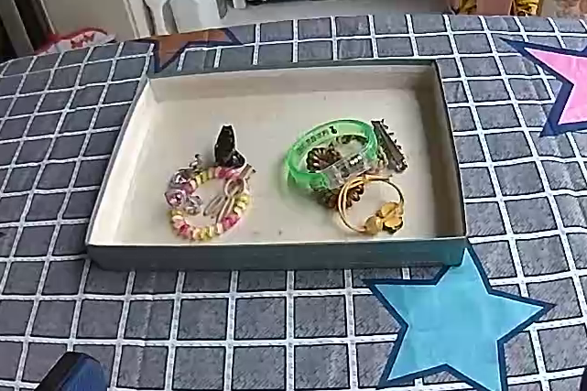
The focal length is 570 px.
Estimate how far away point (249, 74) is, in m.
0.541
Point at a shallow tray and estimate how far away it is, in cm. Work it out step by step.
Location: (175, 115)
Endpoints: (108, 170), (456, 161)
Apparent span = √((456 − 108)² + (170 − 161)²) = 348 px
Real span ≈ 30.6 cm
Distance = focal length × real span / apparent span = 570 × 30.6 / 348 = 50.1 cm
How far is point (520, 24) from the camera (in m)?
0.617
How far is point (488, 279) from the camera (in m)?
0.410
